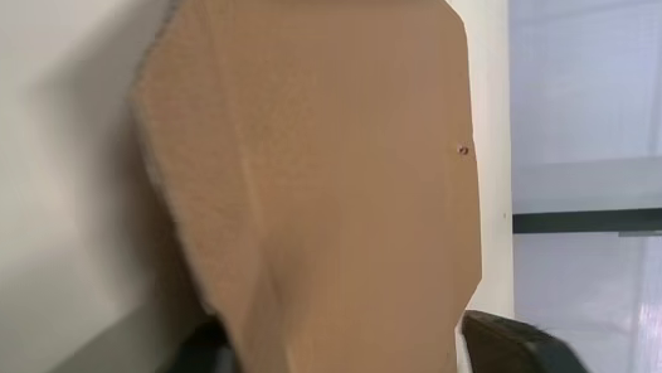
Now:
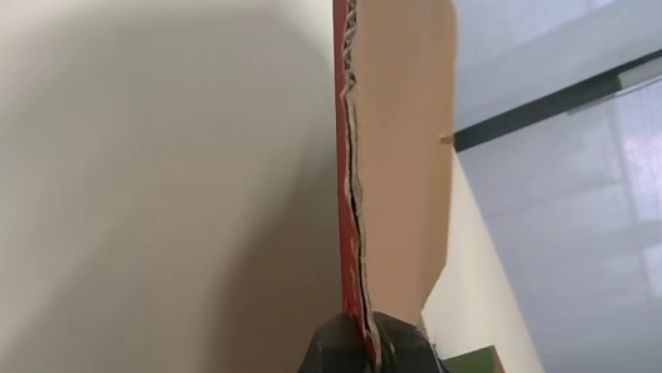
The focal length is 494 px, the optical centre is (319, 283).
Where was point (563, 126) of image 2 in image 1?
[609, 246]
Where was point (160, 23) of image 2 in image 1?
out of view
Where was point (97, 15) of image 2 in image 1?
out of view
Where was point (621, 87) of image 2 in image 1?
out of view
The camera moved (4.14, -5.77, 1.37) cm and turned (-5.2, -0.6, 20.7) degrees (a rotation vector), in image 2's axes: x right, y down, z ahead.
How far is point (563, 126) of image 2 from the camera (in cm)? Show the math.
In image 1: (609, 246)
Lens distortion: small
With the camera's turn undone = (609, 246) rotated by (5.2, 0.6, -20.7) degrees = (581, 97)
Parallax in y = 97 - 126 = -29 px
Pixels from centre = 97 - 283 = -186 px
Depth = (focal length * move down - pixels from centre * move ahead) / parallax = (494 * (-5.77) - (-186) * 1.37) / (-29) = (-2850.38 - (-254.82)) / (-29) = -2595.56 / (-29) = 89.5 cm
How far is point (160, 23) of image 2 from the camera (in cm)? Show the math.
In image 1: out of view, so can't triangulate
Estimated depth: about 18.6 cm
